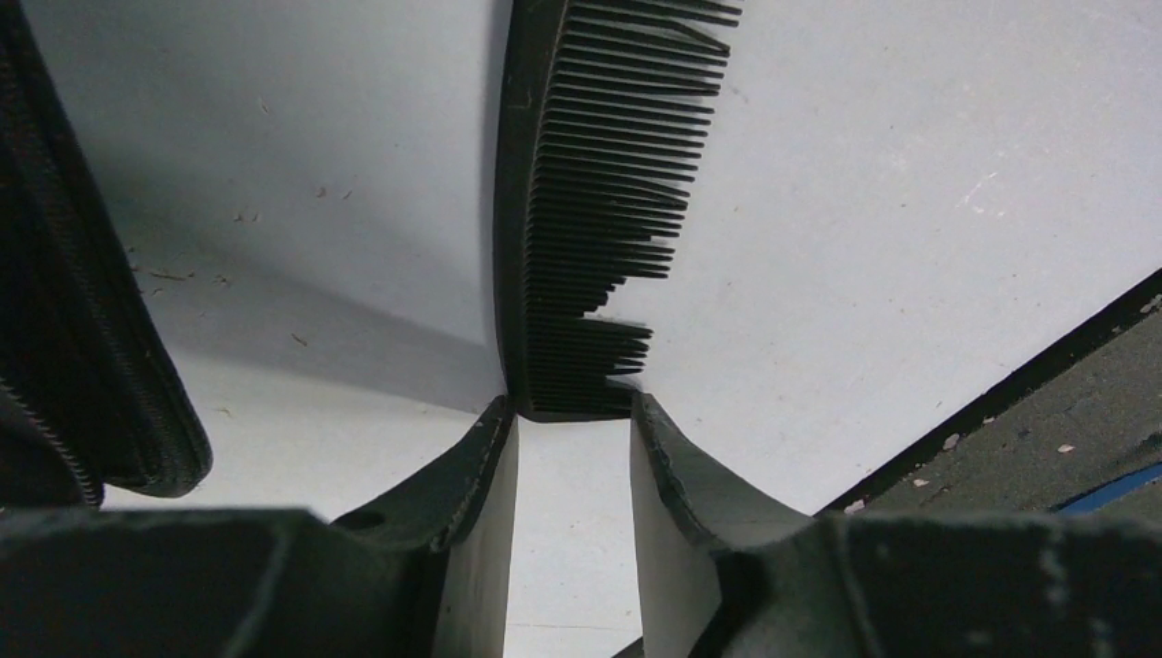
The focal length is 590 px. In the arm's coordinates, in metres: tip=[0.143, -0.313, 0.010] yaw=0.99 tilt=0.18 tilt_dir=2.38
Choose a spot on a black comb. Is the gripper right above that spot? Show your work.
Black comb: pixel (615, 62)
Where the gripper would land: (578, 402)
Gap right in the picture ≈ 0.007 m
Gap up in the picture ≈ 0.082 m
Picture right, in the arm's axes = (cos(yaw), sin(yaw)) = (cos(0.99), sin(0.99)) = (0.549, 0.836)
Picture up, in the arm's axes = (-sin(yaw), cos(yaw)) = (-0.836, 0.549)
Move = gap right * picture right + gap up * picture up = 0.007 * (0.549, 0.836) + 0.082 * (-0.836, 0.549) = (-0.065, 0.051) m
New position = tip + move = (0.143, -0.313) + (-0.065, 0.051) = (0.078, -0.262) m
Distance to move = sqrt((-0.065)^2 + 0.051^2) = 0.083 m
Lined up (within 0.02 m)? 0.083 >= 0.02, so no
